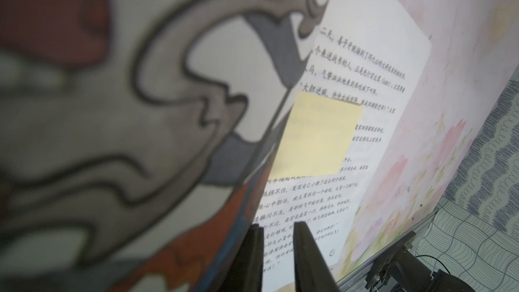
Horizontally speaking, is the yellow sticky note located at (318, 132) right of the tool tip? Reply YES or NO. YES
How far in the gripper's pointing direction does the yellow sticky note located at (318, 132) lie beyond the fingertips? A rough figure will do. 2 in
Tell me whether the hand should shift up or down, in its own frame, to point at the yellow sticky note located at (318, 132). up
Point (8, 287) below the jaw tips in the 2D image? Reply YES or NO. YES
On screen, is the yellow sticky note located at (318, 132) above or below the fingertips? above
